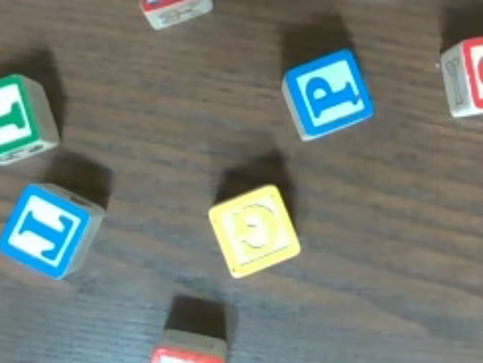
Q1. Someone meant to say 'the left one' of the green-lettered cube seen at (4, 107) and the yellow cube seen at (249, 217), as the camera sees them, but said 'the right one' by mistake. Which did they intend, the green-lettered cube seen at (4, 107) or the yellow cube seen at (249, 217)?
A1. the green-lettered cube

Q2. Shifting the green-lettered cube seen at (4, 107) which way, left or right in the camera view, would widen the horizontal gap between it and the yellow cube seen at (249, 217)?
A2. left

